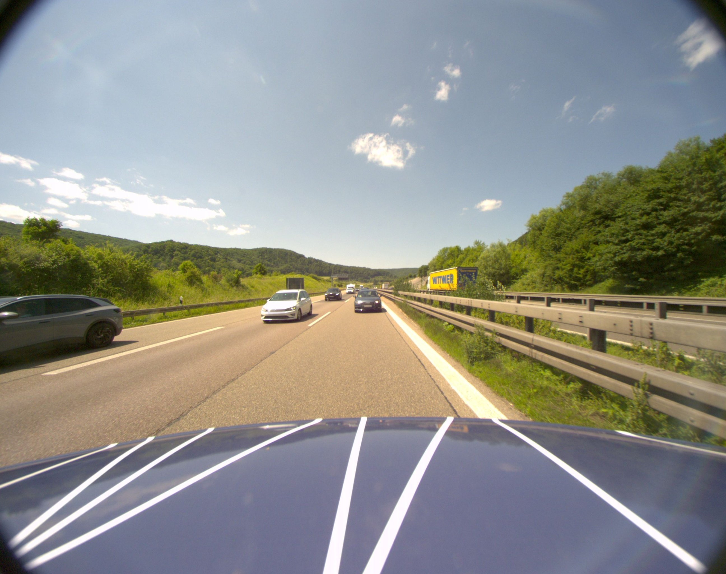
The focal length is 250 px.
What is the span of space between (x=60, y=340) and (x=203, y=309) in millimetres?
11984

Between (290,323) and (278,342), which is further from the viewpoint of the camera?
(290,323)

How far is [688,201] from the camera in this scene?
61.4ft

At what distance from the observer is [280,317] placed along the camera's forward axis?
1166cm

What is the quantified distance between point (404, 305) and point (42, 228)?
30.1 metres

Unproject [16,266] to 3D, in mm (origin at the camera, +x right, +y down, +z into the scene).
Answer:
(-17143, -1131, 12542)

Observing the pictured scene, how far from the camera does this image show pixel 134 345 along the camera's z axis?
8381 mm

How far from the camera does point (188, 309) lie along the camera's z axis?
54.4 feet

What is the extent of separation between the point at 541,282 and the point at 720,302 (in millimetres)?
21731

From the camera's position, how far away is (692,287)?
19.1 meters

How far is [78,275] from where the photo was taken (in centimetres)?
1521

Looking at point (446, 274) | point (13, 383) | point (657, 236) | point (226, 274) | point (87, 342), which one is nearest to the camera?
point (13, 383)

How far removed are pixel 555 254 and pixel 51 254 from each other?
46961 mm

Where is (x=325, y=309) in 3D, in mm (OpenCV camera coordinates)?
(-3049, 1517, 19894)

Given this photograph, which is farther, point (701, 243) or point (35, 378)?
point (701, 243)

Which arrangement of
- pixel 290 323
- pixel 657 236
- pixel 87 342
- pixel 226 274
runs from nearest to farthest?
pixel 87 342
pixel 290 323
pixel 657 236
pixel 226 274

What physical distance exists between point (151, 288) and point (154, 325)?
8.98m

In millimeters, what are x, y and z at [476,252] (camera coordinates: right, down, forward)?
(28095, -9489, 64025)

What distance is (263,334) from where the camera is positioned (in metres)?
9.72

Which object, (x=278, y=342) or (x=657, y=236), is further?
(x=657, y=236)

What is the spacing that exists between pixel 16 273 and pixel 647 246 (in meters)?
40.3

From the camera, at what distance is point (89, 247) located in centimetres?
1704

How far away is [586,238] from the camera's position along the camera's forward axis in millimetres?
29500
